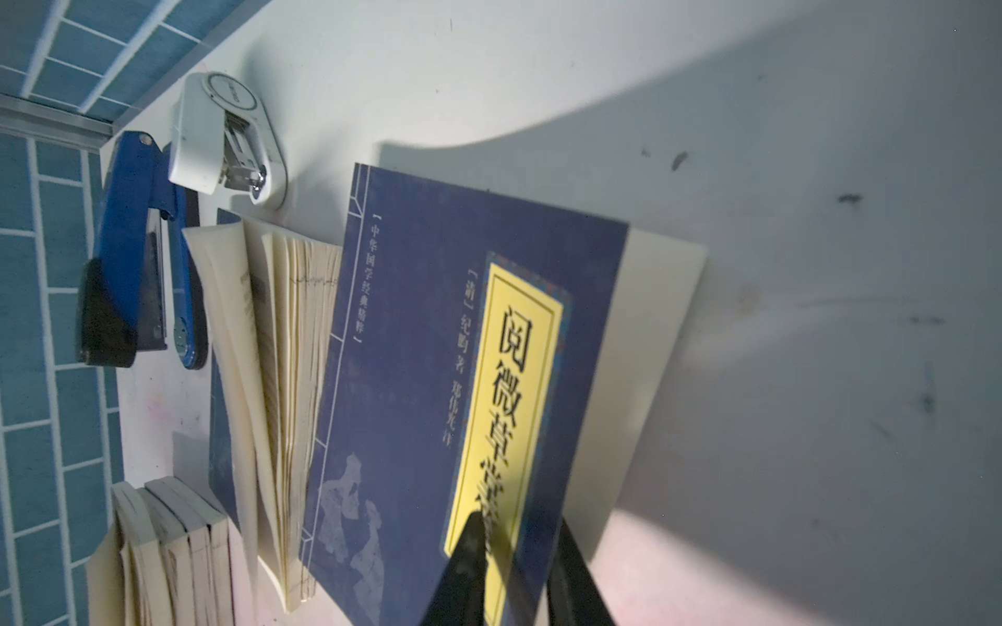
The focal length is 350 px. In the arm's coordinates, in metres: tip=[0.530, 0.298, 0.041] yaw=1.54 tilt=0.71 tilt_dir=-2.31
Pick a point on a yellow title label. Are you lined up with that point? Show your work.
Yellow title label: at (520, 331)
Spot straight below the gripper: (503, 520)
Gap right in the image ~ 0.005 m
Gap up in the image ~ 0.048 m
Image right, in the arm's axes = (cos(yaw), sin(yaw)) = (cos(1.54), sin(1.54)) = (0.031, 1.000)
Image up, in the arm's axes = (-sin(yaw), cos(yaw)) = (-1.000, 0.031)
Move = gap right * image right + gap up * image up = 0.005 * (0.031, 1.000) + 0.048 * (-1.000, 0.031) = (-0.048, 0.006) m
New position = tip + move = (0.530, 0.298) + (-0.048, 0.006) = (0.482, 0.304) m
Length of the move = sqrt((-0.048)**2 + 0.006**2) = 0.048 m
Lined up (within 0.02 m)? 0.048 >= 0.02, so no
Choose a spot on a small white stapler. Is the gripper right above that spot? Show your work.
Small white stapler: at (238, 159)
Spot straight below the gripper: (503, 520)
Gap right in the image ~ -0.159 m
Gap up in the image ~ 0.123 m
Image right, in the arm's axes = (cos(yaw), sin(yaw)) = (cos(1.54), sin(1.54)) = (0.031, 1.000)
Image up, in the arm's axes = (-sin(yaw), cos(yaw)) = (-1.000, 0.031)
Move = gap right * image right + gap up * image up = -0.159 * (0.031, 1.000) + 0.123 * (-1.000, 0.031) = (-0.128, -0.155) m
New position = tip + move = (0.530, 0.298) + (-0.128, -0.155) = (0.402, 0.143) m
Length of the move = sqrt((-0.128)**2 + (-0.155)**2) = 0.201 m
Lined up (within 0.02 m)? 0.201 >= 0.02, so no
